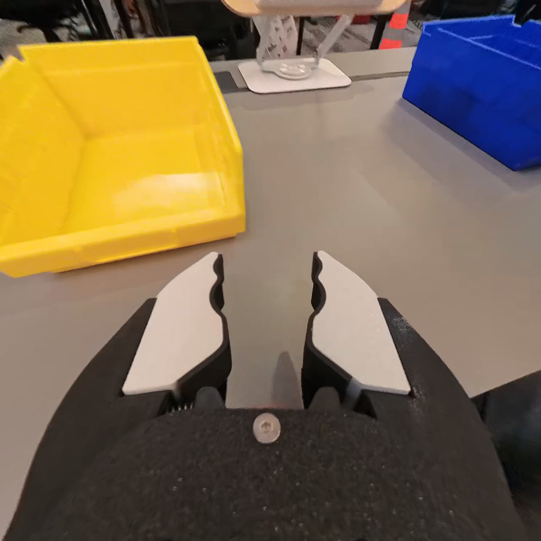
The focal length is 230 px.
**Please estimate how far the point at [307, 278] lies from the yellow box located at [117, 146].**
Just about 354mm.

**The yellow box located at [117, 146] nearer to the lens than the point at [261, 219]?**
No

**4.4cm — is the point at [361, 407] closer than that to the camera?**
No

